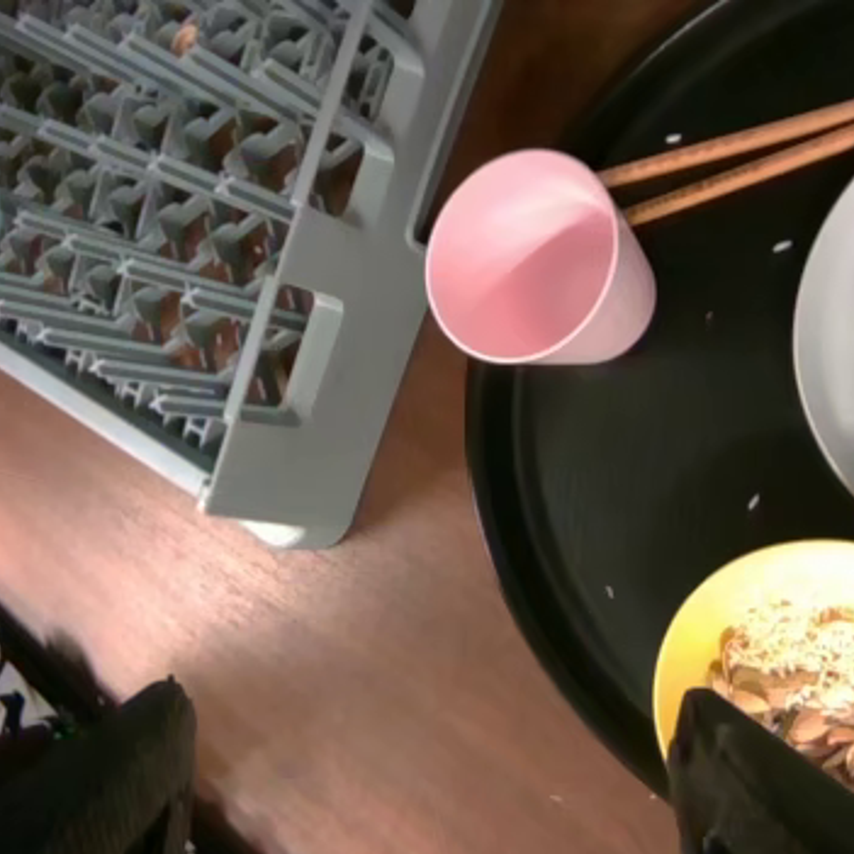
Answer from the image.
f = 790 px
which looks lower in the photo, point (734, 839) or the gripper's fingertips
Point (734, 839)
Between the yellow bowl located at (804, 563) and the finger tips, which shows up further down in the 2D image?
The finger tips
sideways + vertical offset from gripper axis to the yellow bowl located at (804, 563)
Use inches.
Right by 5.3 in, down by 3.5 in
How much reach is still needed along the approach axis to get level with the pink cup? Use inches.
About 10.0 in
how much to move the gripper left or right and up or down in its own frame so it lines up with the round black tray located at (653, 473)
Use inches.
Right by 3.8 in, down by 3.4 in
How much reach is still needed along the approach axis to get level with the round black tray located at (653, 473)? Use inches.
About 9.2 in
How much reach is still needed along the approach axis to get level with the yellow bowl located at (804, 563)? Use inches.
About 6.6 in
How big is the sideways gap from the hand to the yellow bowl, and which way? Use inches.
Right by 5.3 in
